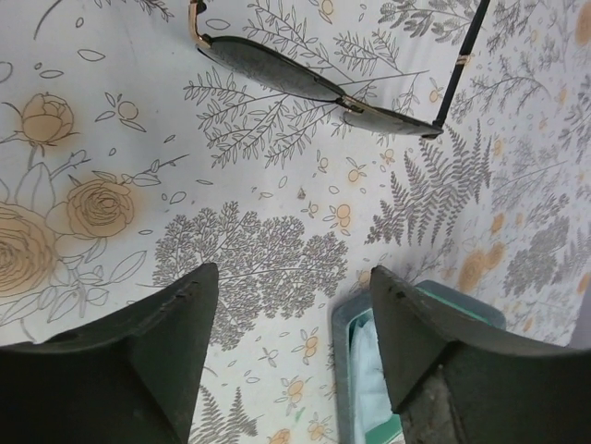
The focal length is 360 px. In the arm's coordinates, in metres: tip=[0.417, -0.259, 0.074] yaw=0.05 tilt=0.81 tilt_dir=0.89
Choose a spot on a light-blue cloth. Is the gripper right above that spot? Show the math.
Light-blue cloth: at (370, 392)
Spot straight below the gripper: (230, 234)
Error right in the image ~ 0.117 m
Error up in the image ~ -0.159 m
Image right, in the arm's axes = (cos(yaw), sin(yaw)) = (cos(0.05), sin(0.05)) = (0.999, 0.050)
Image up, in the arm's axes = (-sin(yaw), cos(yaw)) = (-0.050, 0.999)
Move = error right * image right + error up * image up = 0.117 * (0.999, 0.050) + (-0.159) * (-0.050, 0.999) = (0.125, -0.153) m
New position = tip + move = (0.417, -0.259) + (0.125, -0.153) = (0.542, -0.412) m
Distance to move = sqrt(0.125**2 + (-0.153)**2) = 0.198 m
Lined up (within 0.02 m)? 0.198 >= 0.02, so no
